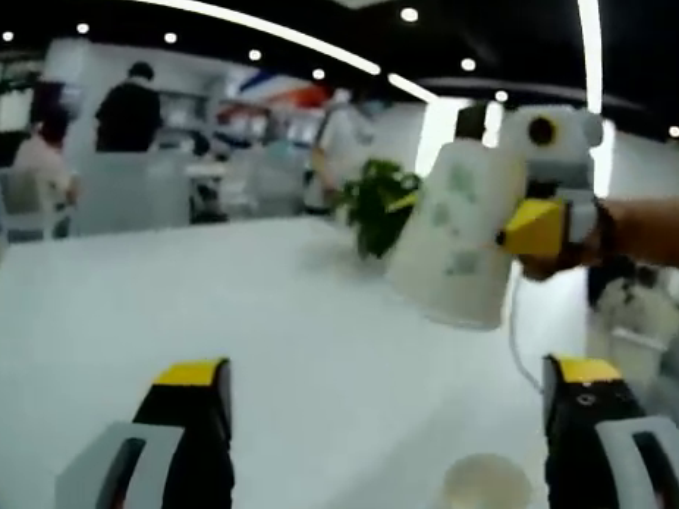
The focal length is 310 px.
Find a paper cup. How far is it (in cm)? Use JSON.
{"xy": [450, 269], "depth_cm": 13.4}
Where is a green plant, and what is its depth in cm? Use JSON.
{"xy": [382, 185], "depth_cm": 79.9}
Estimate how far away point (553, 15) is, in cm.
225.8
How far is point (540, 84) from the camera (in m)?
3.999
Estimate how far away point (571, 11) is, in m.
2.048
